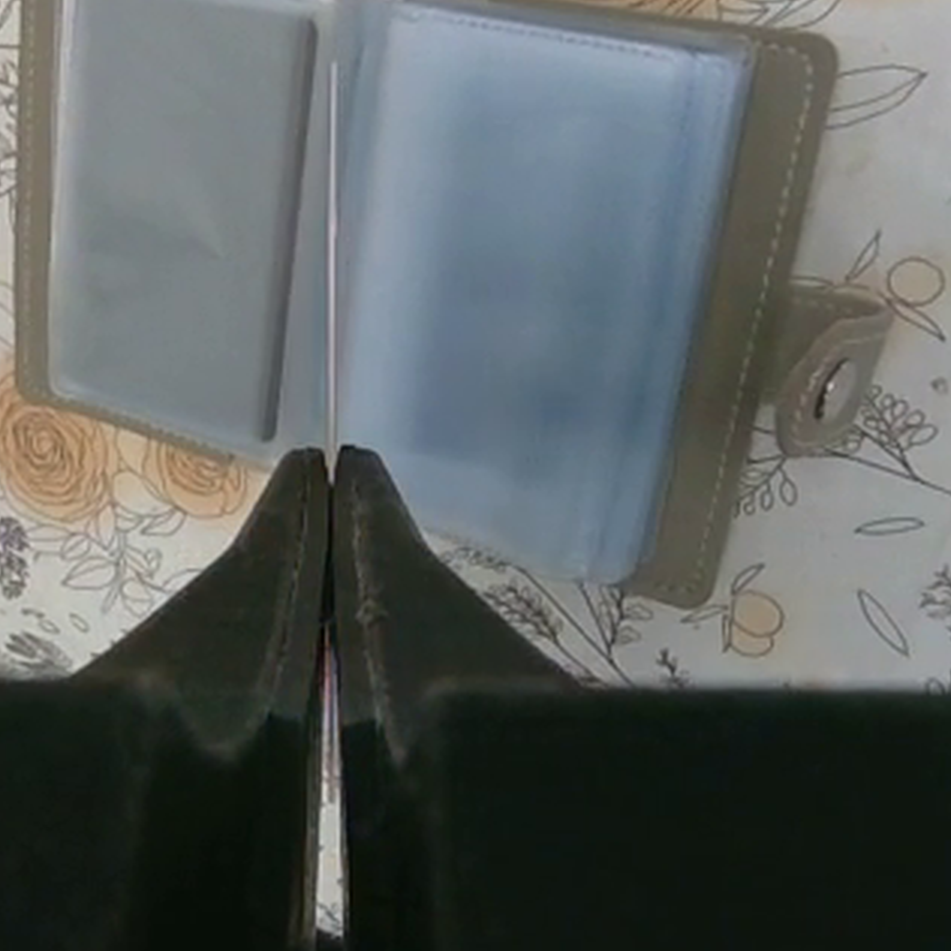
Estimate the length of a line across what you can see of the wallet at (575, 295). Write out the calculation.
Physical size ≈ 17.8 cm
Opposite edges: (20, 219), (882, 338)
Apparent size = √((882 − 20)² + (338 − 219)²) = 870 px
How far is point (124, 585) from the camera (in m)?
0.284
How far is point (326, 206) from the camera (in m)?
0.224
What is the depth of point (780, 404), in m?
0.208
